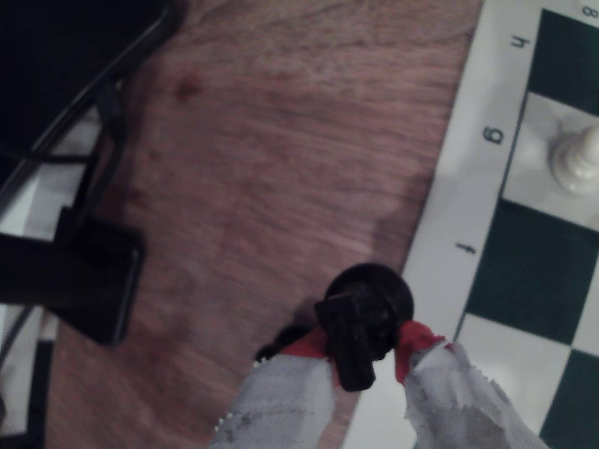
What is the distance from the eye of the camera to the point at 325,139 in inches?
6.81

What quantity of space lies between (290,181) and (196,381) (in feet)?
0.263

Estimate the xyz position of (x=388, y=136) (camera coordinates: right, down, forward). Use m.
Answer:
(0.029, -0.029, 0.166)

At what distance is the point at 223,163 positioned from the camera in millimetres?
184

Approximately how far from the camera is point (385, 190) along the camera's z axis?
0.538ft

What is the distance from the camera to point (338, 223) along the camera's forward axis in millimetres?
168

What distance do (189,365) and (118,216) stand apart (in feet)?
0.220

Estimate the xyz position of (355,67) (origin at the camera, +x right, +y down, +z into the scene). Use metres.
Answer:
(0.019, -0.056, 0.173)

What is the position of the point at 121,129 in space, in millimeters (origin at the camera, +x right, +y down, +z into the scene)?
(-73, -39, 193)

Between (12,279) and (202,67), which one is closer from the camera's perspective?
(12,279)

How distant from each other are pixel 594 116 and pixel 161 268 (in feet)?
0.541

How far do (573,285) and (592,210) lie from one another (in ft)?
0.082

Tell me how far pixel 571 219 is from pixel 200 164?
13.2 cm

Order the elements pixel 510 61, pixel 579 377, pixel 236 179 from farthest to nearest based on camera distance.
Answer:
pixel 236 179 > pixel 510 61 > pixel 579 377

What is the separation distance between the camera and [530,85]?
152 millimetres

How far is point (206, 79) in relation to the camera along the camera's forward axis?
0.192 metres

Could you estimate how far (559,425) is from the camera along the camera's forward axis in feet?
0.439

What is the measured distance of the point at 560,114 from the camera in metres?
0.147

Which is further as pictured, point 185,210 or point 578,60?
point 185,210

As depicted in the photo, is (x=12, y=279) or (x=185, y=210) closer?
(x=12, y=279)

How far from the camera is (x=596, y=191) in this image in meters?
0.141

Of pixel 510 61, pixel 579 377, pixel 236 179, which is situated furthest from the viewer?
pixel 236 179

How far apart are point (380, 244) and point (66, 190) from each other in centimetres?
15.3
